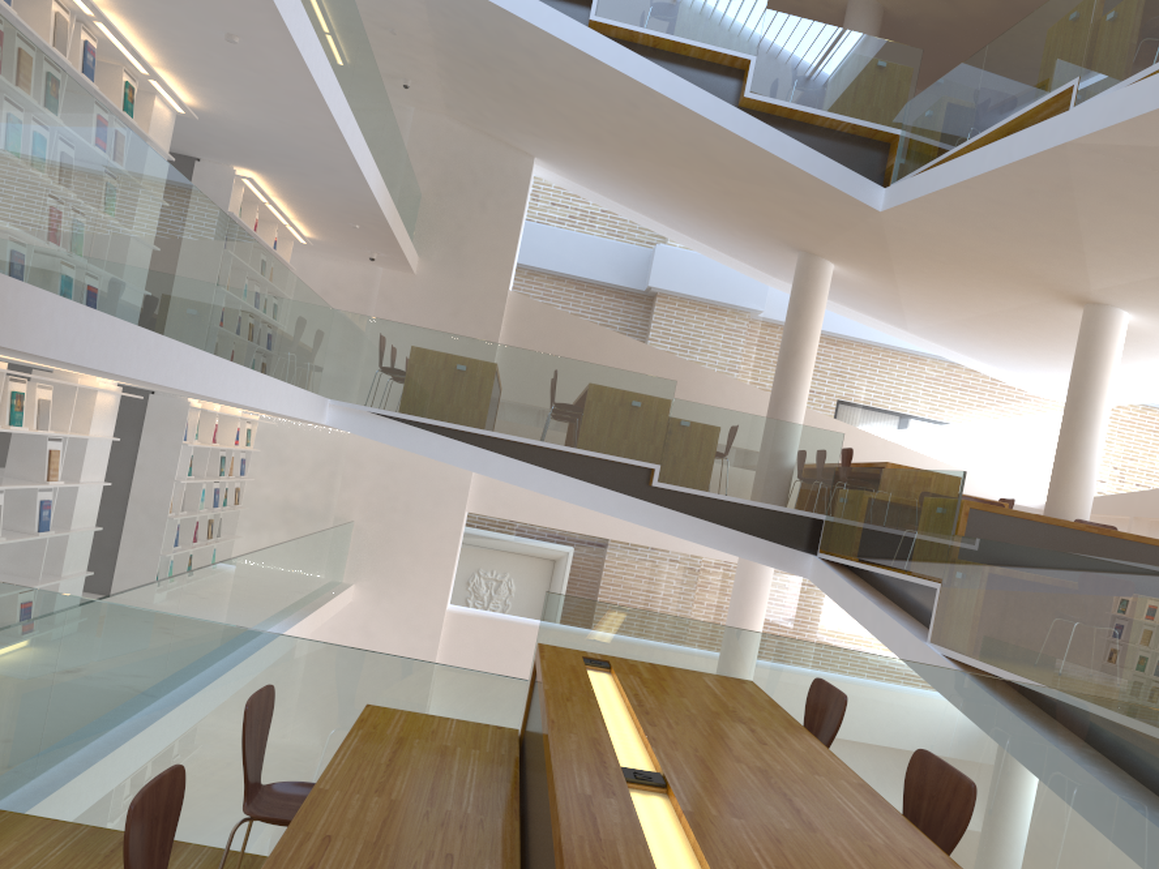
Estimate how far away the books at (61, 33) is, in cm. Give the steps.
Endpoints: (62, 11), (60, 53)
Real size ≈ 22.7 cm
Size in pixels = √((62 - 60)² + (53 - 11)²) = 42 px
Focal length ≈ 1160 px
Distance = focal length · real size / size in pixels = 1160 · 22.7 / 42 = 627.0 cm
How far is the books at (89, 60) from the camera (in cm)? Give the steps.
Endpoints: (89, 40), (87, 77)
Real size ≈ 22.0 cm
Size in pixels = √((89 - 87)² + (77 - 40)²) = 37 px
Distance = focal length · real size / size in pixels = 1160 · 22.0 / 37 = 689.7 cm
